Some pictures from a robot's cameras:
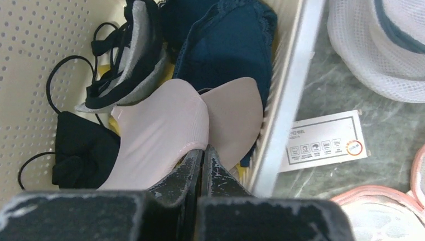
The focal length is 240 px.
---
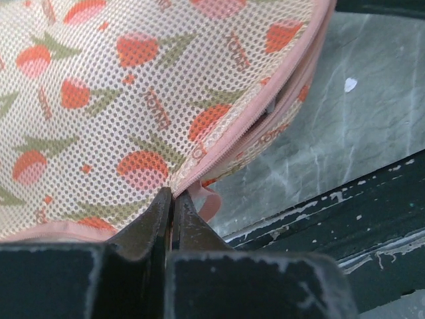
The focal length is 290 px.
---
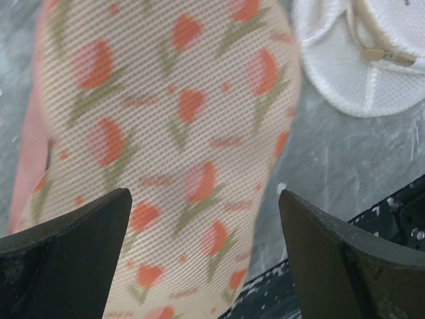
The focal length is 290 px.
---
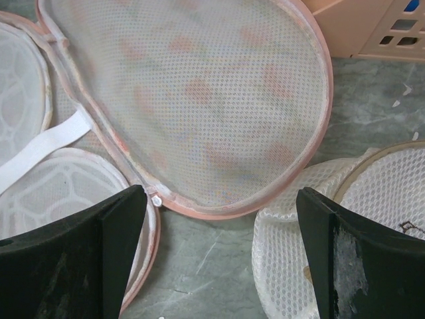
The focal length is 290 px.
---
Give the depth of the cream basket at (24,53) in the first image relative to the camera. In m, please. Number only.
0.245

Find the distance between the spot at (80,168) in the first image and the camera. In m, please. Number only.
0.301

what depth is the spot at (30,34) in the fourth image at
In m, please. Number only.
0.276

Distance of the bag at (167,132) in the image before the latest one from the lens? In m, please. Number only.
0.192

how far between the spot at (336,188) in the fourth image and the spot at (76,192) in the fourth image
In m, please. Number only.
0.218

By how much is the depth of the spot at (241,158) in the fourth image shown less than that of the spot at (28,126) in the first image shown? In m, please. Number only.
0.067

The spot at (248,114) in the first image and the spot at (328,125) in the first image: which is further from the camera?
spot at (328,125) in the first image

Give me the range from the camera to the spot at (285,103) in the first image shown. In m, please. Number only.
0.122

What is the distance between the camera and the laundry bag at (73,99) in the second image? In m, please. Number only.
0.164

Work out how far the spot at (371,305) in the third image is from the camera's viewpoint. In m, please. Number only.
0.062

